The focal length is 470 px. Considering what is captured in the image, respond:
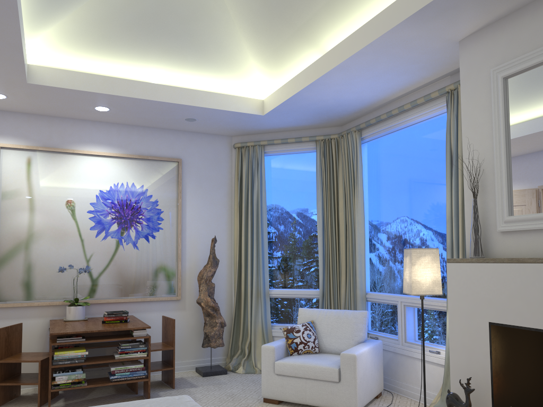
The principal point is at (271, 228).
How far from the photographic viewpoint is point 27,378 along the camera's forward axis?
150 inches

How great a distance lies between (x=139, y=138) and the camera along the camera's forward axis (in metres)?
4.76

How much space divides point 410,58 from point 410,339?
2.19 m

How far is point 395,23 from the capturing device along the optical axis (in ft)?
9.05

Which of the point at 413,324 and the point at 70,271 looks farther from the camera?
the point at 70,271

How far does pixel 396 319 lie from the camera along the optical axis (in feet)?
13.2

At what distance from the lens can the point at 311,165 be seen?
498cm

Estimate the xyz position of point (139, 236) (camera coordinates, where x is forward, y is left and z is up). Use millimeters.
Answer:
(4693, 1317, -79)

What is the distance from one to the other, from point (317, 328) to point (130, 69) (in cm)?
272

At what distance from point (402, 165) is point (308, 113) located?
1.00 meters

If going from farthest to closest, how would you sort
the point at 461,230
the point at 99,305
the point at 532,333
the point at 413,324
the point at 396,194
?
the point at 99,305
the point at 396,194
the point at 413,324
the point at 461,230
the point at 532,333

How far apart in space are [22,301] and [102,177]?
134cm

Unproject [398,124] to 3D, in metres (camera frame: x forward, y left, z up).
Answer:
(4.06, -1.10, 0.90)

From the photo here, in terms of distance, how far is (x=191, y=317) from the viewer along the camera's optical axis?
4.87m

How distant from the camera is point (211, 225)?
503cm

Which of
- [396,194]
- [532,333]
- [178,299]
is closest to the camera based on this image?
[532,333]

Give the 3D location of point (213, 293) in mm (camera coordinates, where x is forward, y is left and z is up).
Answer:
(4813, 590, -668)

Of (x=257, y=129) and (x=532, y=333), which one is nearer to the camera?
(x=532, y=333)

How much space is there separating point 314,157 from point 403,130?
1.13 m

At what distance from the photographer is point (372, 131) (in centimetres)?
435

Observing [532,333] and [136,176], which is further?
[136,176]

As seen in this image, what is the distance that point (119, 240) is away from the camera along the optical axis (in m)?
4.61

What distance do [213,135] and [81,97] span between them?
5.00 ft
